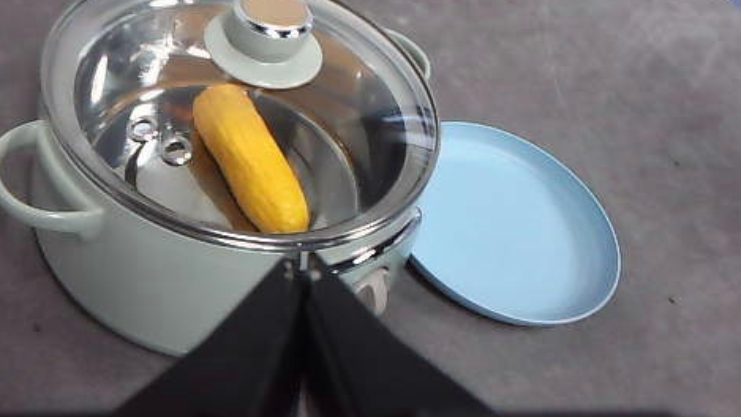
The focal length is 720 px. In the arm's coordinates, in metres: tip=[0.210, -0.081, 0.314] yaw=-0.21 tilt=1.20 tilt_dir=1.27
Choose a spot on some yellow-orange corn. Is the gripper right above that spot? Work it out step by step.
Yellow-orange corn: at (248, 158)
Where the gripper would land: below the image
Gap right in the image ≈ 0.017 m
Gap up in the image ≈ 0.244 m
Image right, in the arm's axes = (cos(yaw), sin(yaw)) = (cos(-0.21), sin(-0.21)) = (0.978, -0.208)
Image up, in the arm's axes = (-sin(yaw), cos(yaw)) = (0.208, 0.978)
Move = gap right × image right + gap up × image up = 0.017 × (0.978, -0.208) + 0.244 × (0.208, 0.978) = (0.067, 0.235) m
Target = tip + move = (0.210, -0.081) + (0.067, 0.235) = (0.277, 0.154) m
Distance to move = √(0.067² + 0.235²) = 0.244 m
Lined up (within 0.02 m)? 0.244 ≥ 0.02, so no
